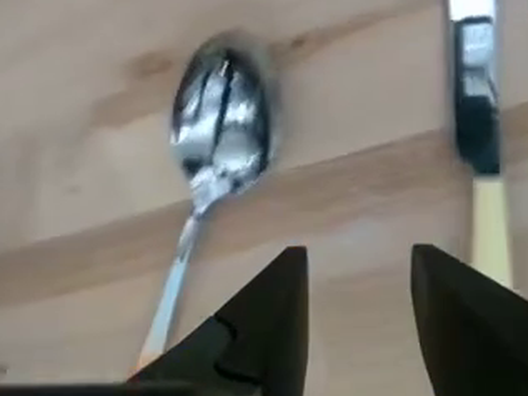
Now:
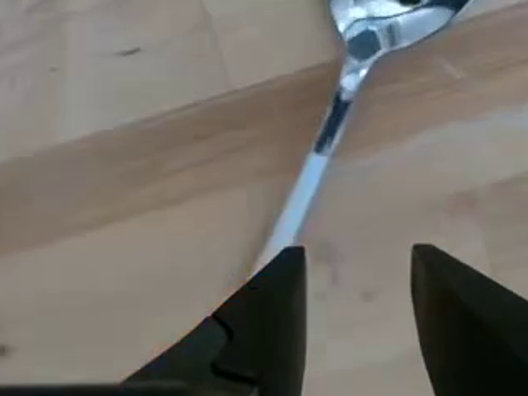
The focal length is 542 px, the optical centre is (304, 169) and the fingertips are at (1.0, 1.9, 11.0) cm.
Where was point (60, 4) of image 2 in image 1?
[35, 159]
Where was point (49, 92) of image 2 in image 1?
[29, 210]
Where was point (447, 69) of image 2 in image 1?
[271, 205]
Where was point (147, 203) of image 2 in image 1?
[85, 283]
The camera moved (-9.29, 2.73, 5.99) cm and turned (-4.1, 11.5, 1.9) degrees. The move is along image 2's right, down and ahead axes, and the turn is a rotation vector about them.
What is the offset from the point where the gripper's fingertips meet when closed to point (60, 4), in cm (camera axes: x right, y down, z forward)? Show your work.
In image 1: (35, 159)
Lens distortion: small
Without the rotation = (35, 159) rotated by (4.1, -11.5, -1.9) degrees = (-120, 128)
Disparity in x = -120 - 60 = -180 px
Pixels from centre = -120 - 304 = -424 px
Depth = (focal length · move right - pixels from centre · move ahead) / disparity = (542 · (-9.29) - (-424) · 5.99) / (-180) = (-5035.18 - (-2539.76)) / (-180) = -2495.42 / (-180) = 13.9 cm
Right of the camera = (x - centre x) · depth / focal length = (60 - 304) · 13.9 / 542 = -6.3 cm
Down from the camera = (y - centre y) · depth / focal length = (4 - 169) · 13.9 / 542 = -4.2 cm
Offset = (right, down, depth) - fingertips = (-6.3, -4.2, 13.9) - (1.0, 1.9, 11.0) = (-7.3, -6.1, 2.9) cm
Between the fingers? no
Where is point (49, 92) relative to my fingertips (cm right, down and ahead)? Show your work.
In image 1: (29, 210)
Lens distortion: small
Without the rotation = (29, 210) rotated by (4.1, -11.5, -1.9) degrees = (-123, 186)
Disparity in x = -123 - 49 = -172 px
Pixels from centre = -123 - 304 = -427 px
Depth = (focal length · move right - pixels from centre · move ahead) / disparity = (542 · (-9.29) - (-427) · 5.99) / (-172) = (-5035.18 - (-2557.73)) / (-172) = -2477.45 / (-172) = 14.4 cm
Right of the camera = (x - centre x) · depth / focal length = (49 - 304) · 14.4 / 542 = -6.8 cm
Down from the camera = (y - centre y) · depth / focal length = (92 - 169) · 14.4 / 542 = -2.0 cm
Offset = (right, down, depth) - fingertips = (-6.8, -2.0, 14.4) - (1.0, 1.9, 11.0) = (-7.8, -3.9, 3.4) cm
Between the fingers? no
